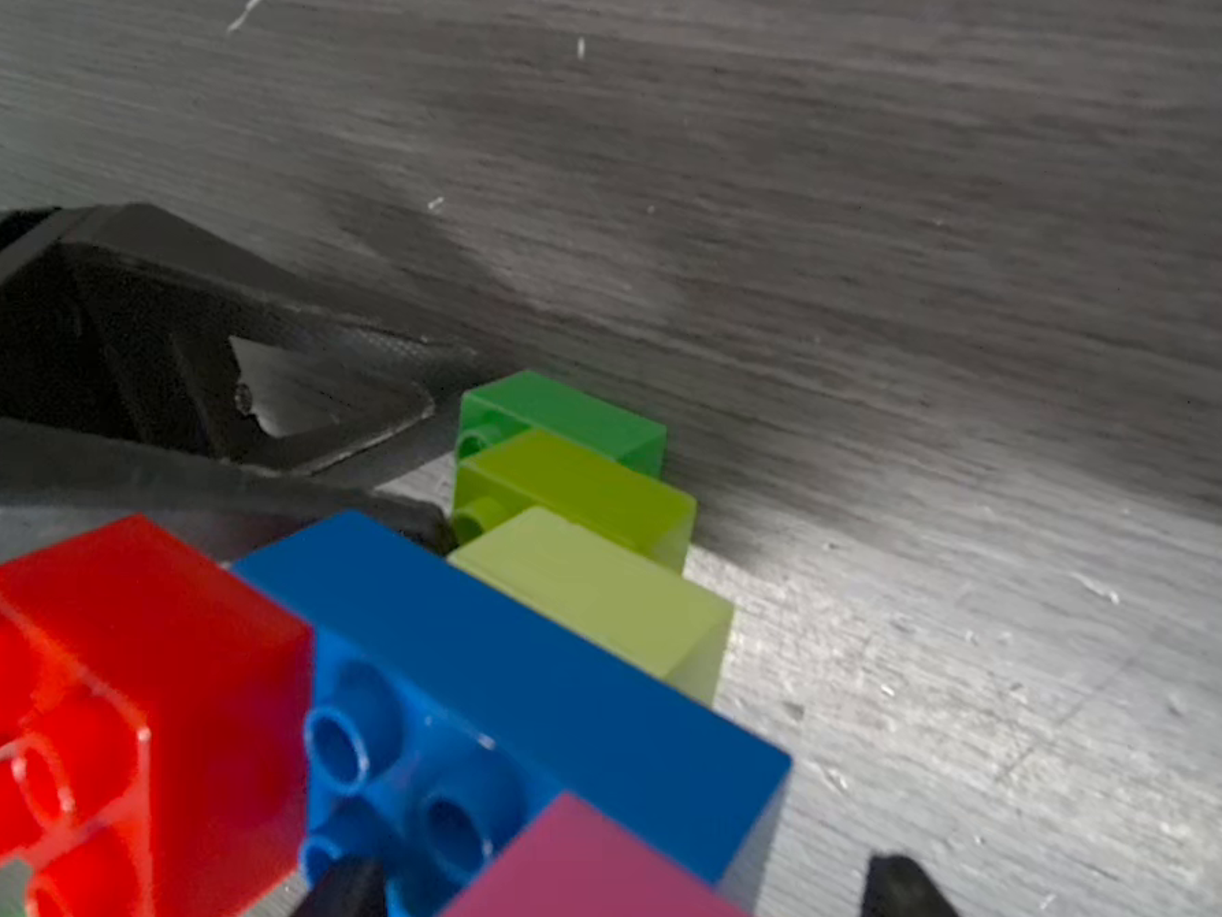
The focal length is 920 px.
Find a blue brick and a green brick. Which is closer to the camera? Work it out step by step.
Blue brick: at (475, 712), depth ≈ 8.9 cm
Green brick: at (602, 591), depth ≈ 11.4 cm
Comparison: 8.9 < 11.4
Closer: blue brick
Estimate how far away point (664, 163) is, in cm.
15.3
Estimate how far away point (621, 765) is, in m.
0.087
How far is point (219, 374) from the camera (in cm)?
18.1
